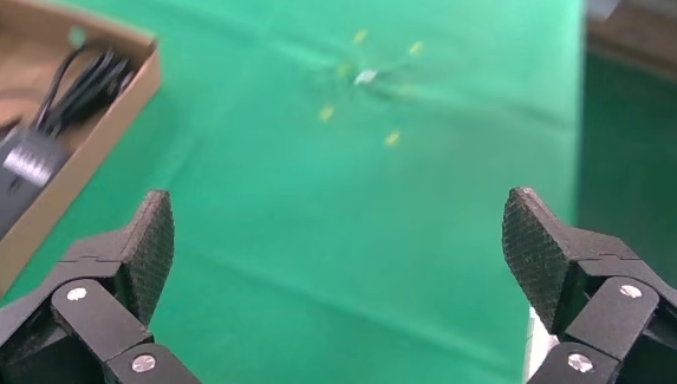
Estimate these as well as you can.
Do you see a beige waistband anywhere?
no
If you measured straight from point (x=403, y=15) to point (x=378, y=200) with a ruler, what would you get, in inches?
10.4 inches
Give me the depth of the box. Answer in inches.
14.7 inches
Report the depth value at point (x=510, y=314). Answer in inches.
15.3 inches
